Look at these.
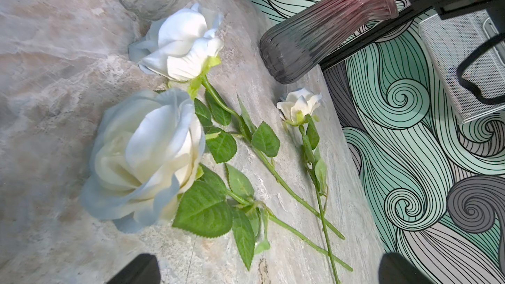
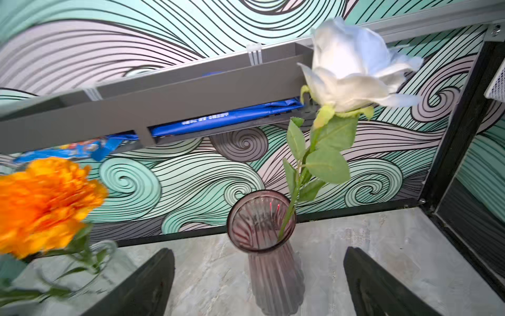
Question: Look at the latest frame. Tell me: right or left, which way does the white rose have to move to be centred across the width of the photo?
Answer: left

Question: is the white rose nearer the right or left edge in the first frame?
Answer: left

